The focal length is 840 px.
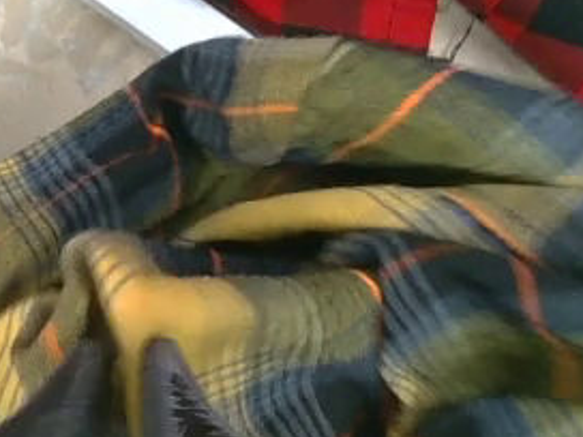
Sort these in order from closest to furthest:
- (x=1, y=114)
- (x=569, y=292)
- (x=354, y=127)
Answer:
1. (x=569, y=292)
2. (x=354, y=127)
3. (x=1, y=114)

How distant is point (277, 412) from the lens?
0.181 m

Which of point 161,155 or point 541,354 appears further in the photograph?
point 161,155

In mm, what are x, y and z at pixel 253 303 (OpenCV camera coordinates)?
(-8, 18, 177)

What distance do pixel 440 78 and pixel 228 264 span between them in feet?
0.230

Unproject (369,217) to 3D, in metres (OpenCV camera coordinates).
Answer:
(0.018, 0.000, 0.204)

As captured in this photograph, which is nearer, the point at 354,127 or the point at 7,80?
the point at 354,127

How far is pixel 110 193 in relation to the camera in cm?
21.4

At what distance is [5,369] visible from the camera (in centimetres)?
16.7

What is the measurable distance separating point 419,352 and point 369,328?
1.3cm

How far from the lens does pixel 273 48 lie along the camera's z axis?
22.4cm

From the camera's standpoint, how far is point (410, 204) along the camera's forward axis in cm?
20.3

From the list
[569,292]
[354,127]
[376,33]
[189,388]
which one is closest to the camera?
[189,388]

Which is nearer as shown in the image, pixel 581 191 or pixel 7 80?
pixel 581 191

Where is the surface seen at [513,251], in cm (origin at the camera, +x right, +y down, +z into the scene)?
(5.0, 0.8, 20.1)

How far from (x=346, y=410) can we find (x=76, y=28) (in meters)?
0.259

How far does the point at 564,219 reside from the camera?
198 millimetres

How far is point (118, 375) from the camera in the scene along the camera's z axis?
5.01 inches

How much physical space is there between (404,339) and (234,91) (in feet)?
0.252

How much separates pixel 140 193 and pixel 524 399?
0.346 ft

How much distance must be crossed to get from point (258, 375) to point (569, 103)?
0.100m

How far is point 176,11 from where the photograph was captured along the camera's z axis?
14.81 inches

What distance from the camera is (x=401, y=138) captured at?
211mm
